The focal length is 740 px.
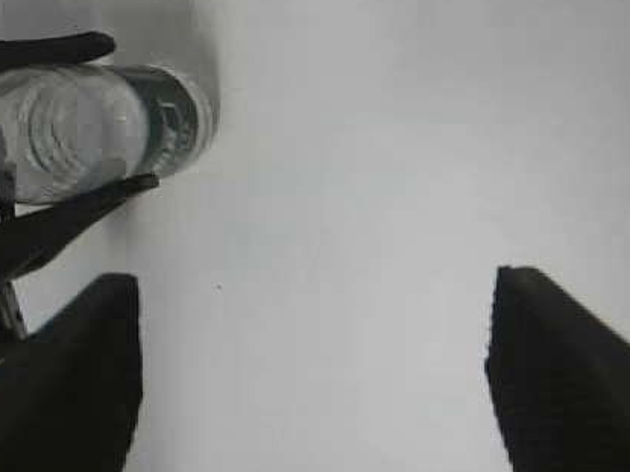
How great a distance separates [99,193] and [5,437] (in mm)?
224

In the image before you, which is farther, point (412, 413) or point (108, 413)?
point (412, 413)

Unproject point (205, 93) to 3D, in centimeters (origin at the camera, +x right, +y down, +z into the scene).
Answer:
(-5.7, -7.4, 38.2)

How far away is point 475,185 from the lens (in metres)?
0.355

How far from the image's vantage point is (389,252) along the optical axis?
37.4 cm

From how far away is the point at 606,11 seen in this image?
32.4 centimetres

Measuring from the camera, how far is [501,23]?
33.7cm

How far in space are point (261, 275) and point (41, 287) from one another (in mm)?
133

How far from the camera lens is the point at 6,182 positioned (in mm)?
267

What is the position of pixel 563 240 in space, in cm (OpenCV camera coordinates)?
(11.6, 0.2, 34.9)

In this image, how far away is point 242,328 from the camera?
40.4 cm

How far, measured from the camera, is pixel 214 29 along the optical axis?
37.4 cm

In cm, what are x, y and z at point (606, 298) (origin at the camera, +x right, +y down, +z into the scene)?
(13.5, 2.9, 35.0)

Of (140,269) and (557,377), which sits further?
(140,269)

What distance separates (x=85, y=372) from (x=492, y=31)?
11.34 inches

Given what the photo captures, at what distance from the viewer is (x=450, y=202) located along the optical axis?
14.17 inches

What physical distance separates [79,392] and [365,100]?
28.4cm

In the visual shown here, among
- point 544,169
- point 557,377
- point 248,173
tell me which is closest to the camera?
point 557,377

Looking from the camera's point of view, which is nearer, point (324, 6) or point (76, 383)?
point (76, 383)

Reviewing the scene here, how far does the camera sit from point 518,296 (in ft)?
0.347

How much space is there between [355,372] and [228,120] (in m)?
0.146

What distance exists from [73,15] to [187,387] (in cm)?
21.1

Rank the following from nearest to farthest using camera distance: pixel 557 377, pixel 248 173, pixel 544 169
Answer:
pixel 557 377 → pixel 544 169 → pixel 248 173
